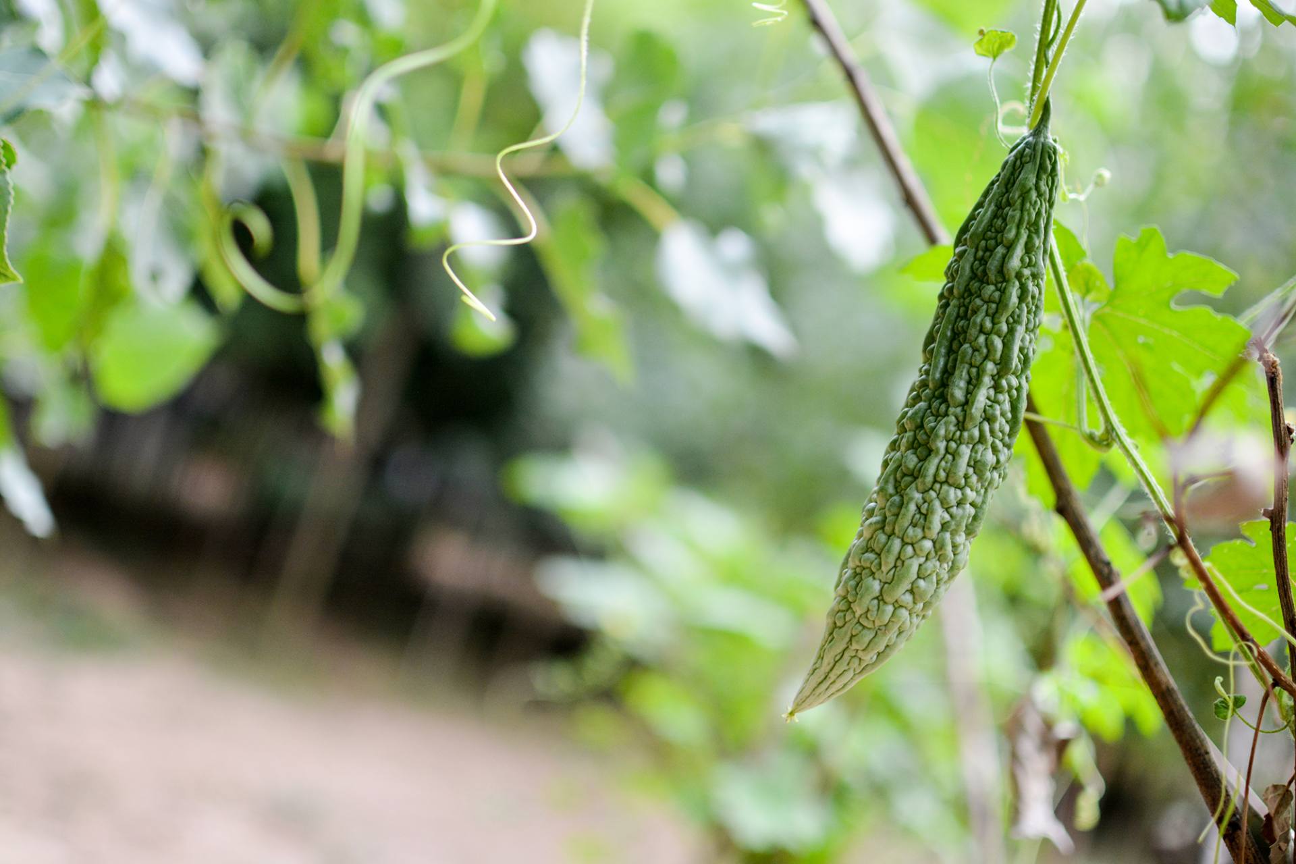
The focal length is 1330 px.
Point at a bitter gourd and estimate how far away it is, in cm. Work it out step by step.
Position in the image: (949, 426)
Opposite edges: (825, 701), (1047, 111)
Span in the image = sqrt((1047 - 825)^2 + (701 - 111)^2) = 630 px
Physical span: about 18.1 cm
Depth = focal length * physical span / span in the image = 1330 * 18.1 / 630 = 38.2 cm
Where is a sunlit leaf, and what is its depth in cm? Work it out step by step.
Position in the image: (1162, 335)
Opposite edges: (1156, 438), (1159, 233)
Span in the image = sqrt((1159 - 1156)^2 + (438 - 233)^2) = 205 px
Physical span: about 7.0 cm
Depth = focal length * physical span / span in the image = 1330 * 7.0 / 205 = 45.4 cm
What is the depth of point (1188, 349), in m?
0.454
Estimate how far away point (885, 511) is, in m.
0.382
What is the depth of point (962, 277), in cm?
38.7
